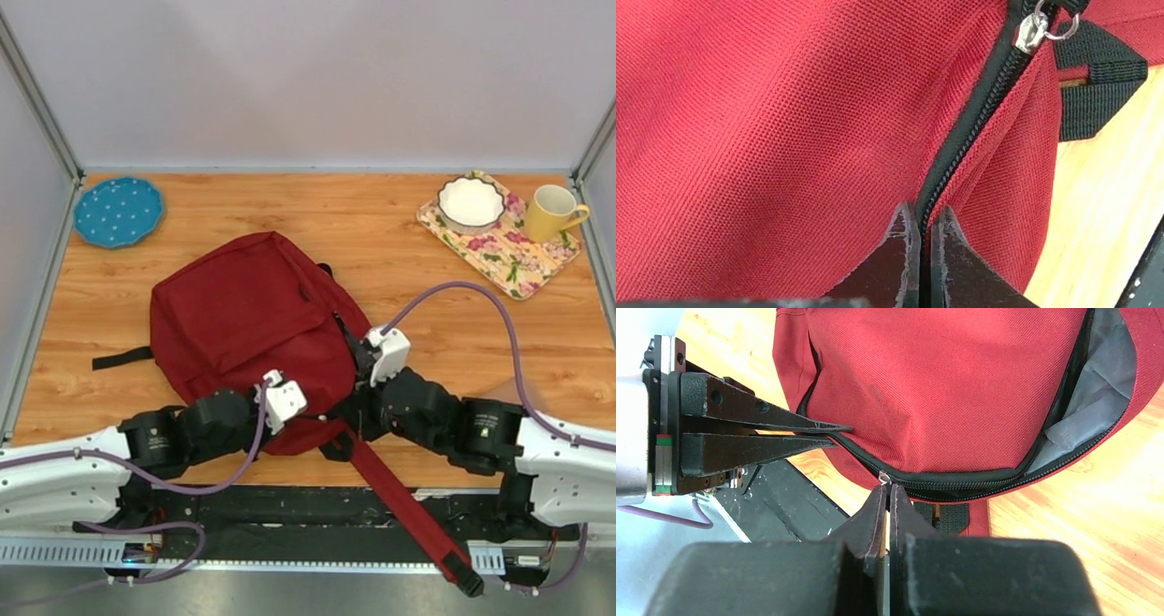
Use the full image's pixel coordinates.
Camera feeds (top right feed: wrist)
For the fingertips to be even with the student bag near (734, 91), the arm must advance 19 mm.
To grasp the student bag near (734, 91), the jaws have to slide left.
